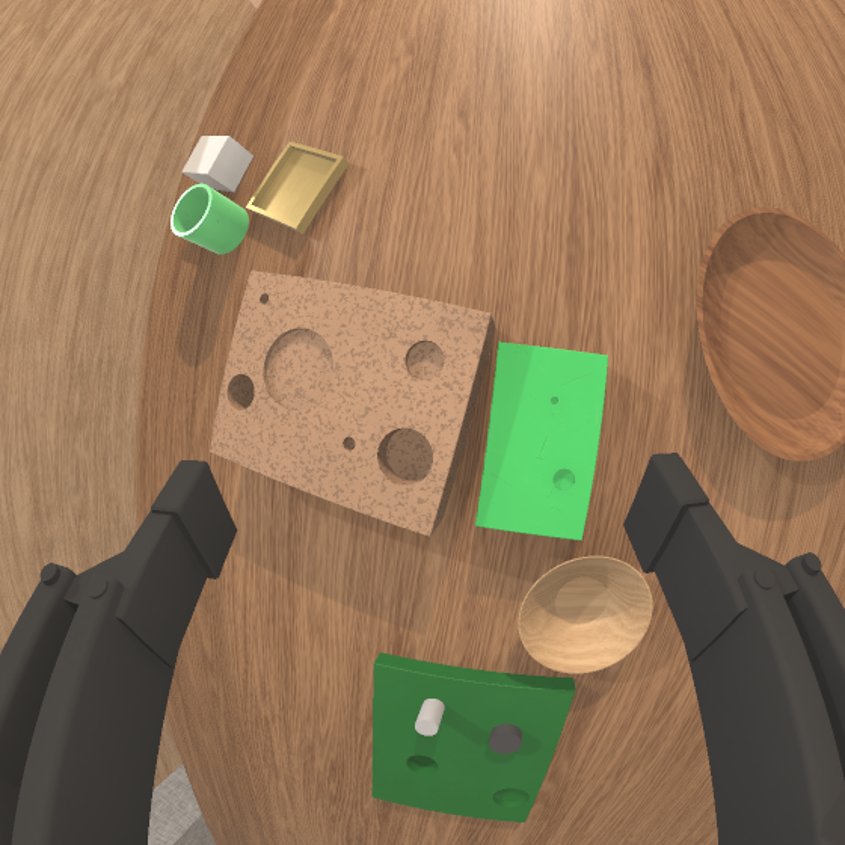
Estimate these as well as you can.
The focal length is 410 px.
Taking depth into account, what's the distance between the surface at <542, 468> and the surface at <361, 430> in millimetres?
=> 108
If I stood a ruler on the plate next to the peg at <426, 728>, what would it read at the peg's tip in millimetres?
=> 26
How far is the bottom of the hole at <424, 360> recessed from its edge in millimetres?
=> 6
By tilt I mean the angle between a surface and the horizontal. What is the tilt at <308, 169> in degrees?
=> 0
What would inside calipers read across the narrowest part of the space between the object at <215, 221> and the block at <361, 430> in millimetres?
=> 68
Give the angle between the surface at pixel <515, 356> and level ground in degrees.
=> 0
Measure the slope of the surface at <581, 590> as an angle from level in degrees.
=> 0
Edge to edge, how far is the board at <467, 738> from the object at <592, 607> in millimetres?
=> 28
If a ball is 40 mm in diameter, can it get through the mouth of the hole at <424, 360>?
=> no
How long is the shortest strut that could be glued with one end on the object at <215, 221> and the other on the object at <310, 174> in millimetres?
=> 6
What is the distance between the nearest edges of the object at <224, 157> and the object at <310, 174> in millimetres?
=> 38
